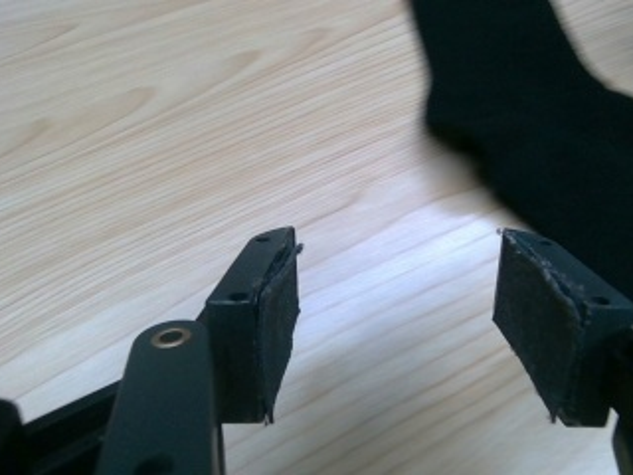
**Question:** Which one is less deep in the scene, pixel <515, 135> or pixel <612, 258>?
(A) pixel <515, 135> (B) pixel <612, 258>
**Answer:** (B)

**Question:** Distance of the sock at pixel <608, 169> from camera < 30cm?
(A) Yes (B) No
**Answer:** (A)

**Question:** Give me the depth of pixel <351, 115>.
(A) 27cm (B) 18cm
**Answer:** (B)

